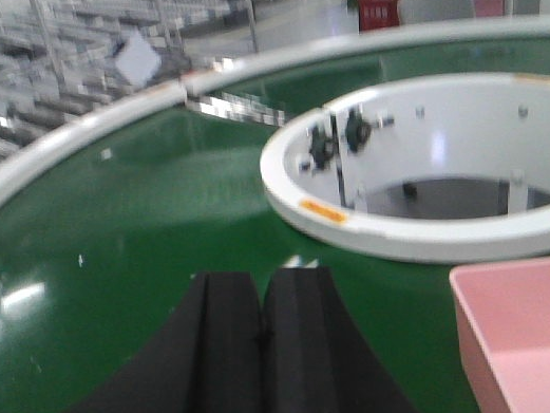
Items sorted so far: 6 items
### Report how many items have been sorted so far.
6 items

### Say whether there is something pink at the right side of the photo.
Yes, there is.

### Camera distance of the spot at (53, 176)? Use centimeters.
104.4cm.

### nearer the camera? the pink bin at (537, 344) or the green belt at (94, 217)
The pink bin.

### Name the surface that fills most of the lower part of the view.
A smooth, shiny green surface

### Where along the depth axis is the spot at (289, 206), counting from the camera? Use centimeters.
73.6cm.

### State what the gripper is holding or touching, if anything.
The gripper doesn't appear to be holding or touching anything.

